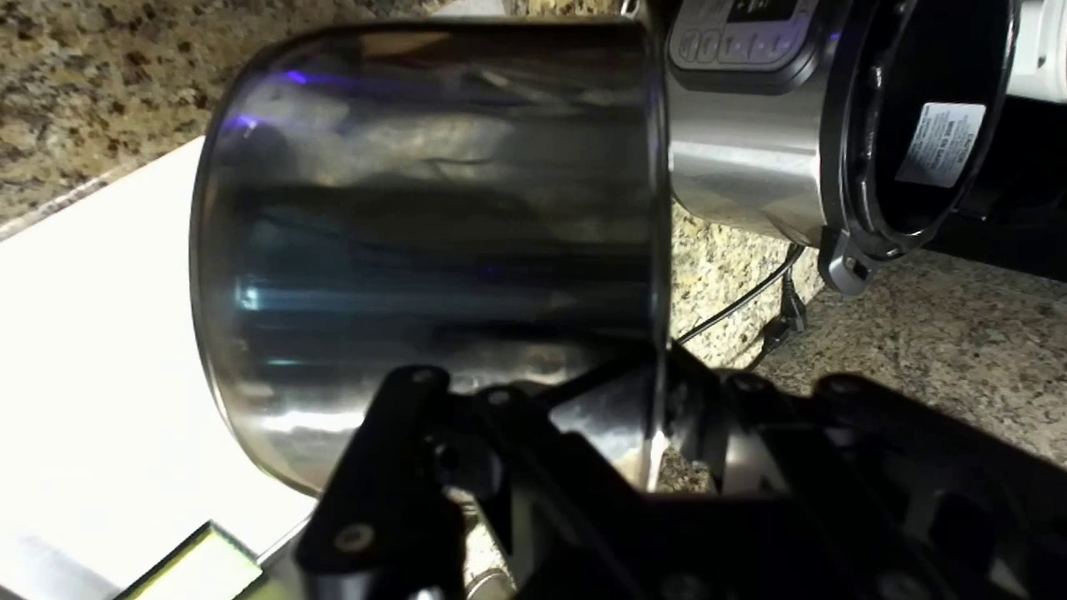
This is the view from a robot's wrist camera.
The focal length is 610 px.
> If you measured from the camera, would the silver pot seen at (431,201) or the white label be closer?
the silver pot
